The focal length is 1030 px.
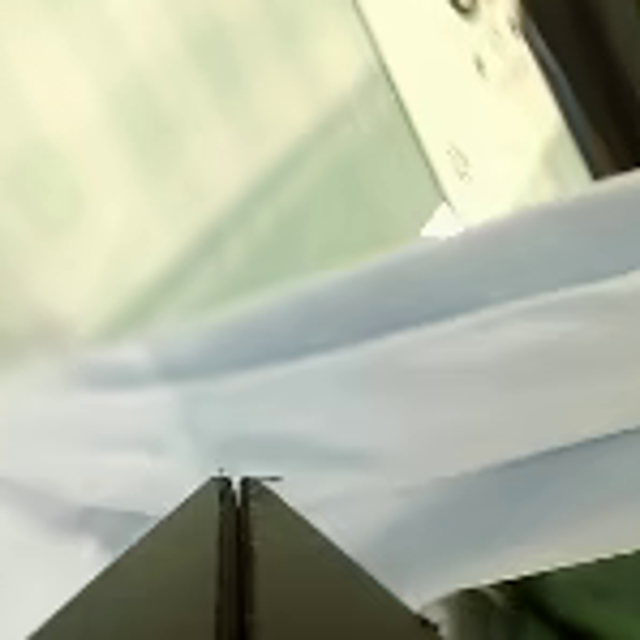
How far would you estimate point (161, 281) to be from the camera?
1.555ft

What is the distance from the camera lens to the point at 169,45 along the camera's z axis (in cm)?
49.7

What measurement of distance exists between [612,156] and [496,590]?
46.1cm

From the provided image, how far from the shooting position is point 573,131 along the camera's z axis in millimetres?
913

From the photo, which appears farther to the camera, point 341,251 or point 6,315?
point 341,251

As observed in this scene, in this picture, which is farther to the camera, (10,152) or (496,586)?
(496,586)

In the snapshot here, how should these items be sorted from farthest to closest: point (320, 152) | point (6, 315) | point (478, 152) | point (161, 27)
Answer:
1. point (478, 152)
2. point (320, 152)
3. point (161, 27)
4. point (6, 315)

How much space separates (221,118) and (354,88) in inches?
5.38

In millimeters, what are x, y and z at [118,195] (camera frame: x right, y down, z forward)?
(-90, -56, 458)

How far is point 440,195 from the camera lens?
27.74 inches

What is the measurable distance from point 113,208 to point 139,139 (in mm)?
39

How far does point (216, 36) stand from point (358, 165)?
13.4 centimetres

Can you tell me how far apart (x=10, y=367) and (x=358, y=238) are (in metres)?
0.267

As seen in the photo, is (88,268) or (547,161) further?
(547,161)

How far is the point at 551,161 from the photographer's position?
2.842 feet

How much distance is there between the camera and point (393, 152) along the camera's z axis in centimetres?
66.2

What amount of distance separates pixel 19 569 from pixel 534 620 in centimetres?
36.0

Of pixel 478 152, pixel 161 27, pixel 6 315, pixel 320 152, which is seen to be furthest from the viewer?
pixel 478 152

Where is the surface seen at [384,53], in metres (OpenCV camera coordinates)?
(0.041, -0.171, 0.671)

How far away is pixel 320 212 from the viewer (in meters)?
0.586

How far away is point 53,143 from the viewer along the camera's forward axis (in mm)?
430

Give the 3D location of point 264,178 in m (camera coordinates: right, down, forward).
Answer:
(-0.030, -0.075, 0.549)

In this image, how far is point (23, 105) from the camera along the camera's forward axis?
0.418 meters
